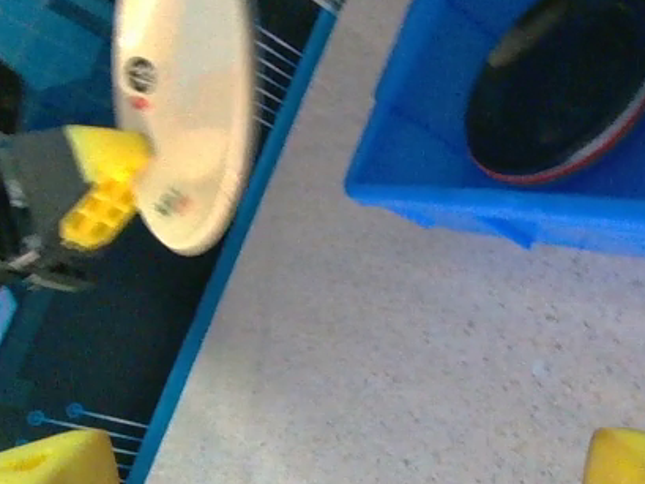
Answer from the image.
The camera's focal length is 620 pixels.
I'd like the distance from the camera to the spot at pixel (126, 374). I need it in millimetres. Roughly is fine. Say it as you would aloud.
seven hundred eighty-eight millimetres

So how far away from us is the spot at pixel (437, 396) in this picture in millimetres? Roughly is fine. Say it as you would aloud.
four hundred twenty-four millimetres

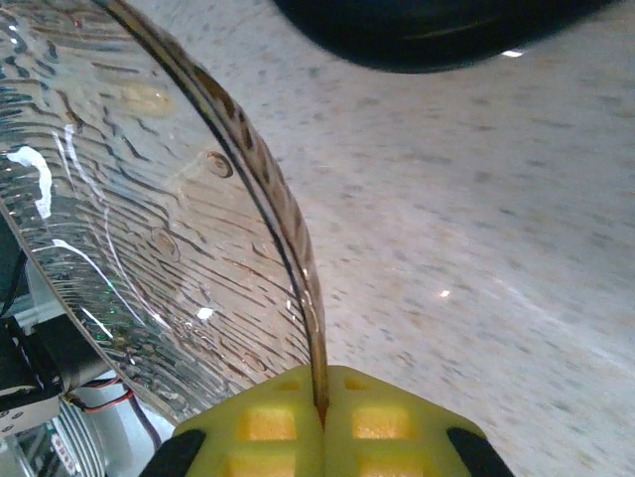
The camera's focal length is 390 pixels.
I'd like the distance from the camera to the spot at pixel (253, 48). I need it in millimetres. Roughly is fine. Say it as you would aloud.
one hundred sixty-one millimetres

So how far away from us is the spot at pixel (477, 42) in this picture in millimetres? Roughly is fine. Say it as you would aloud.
ninety-one millimetres

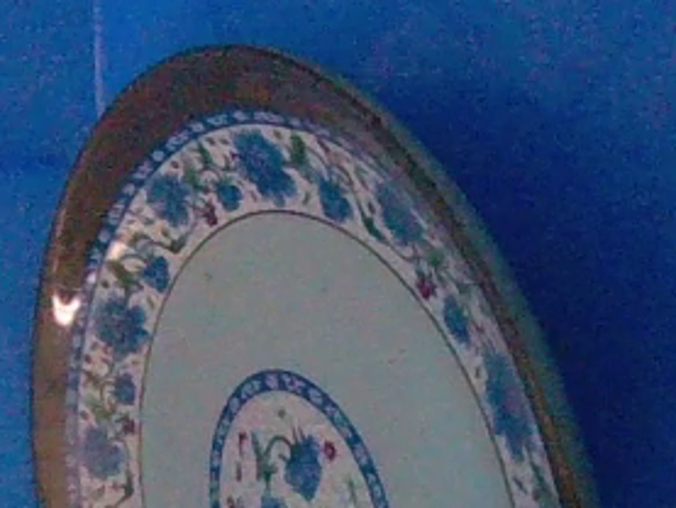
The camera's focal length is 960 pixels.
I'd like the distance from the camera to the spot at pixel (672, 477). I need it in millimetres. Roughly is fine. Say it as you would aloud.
one hundred seventeen millimetres

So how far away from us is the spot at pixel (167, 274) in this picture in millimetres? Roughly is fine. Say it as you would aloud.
one hundred seventy-seven millimetres

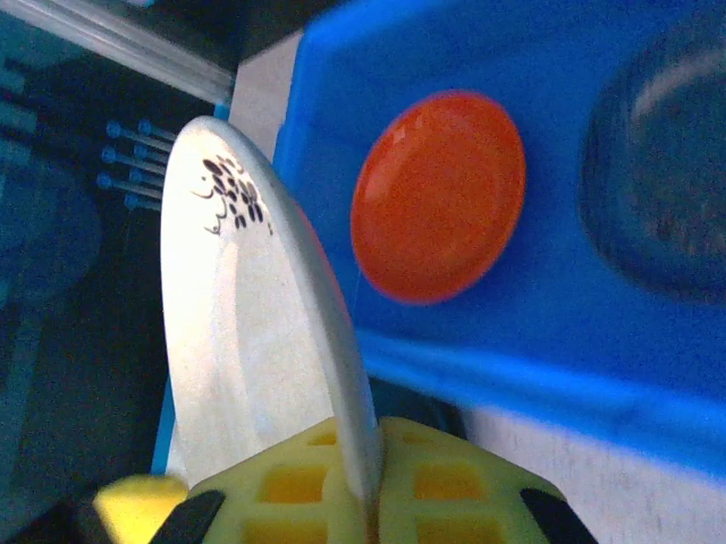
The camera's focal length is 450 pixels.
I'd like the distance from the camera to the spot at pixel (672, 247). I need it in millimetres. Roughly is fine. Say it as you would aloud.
two hundred twenty-one millimetres

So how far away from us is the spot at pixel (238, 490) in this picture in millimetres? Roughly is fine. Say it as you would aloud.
sixty-three millimetres

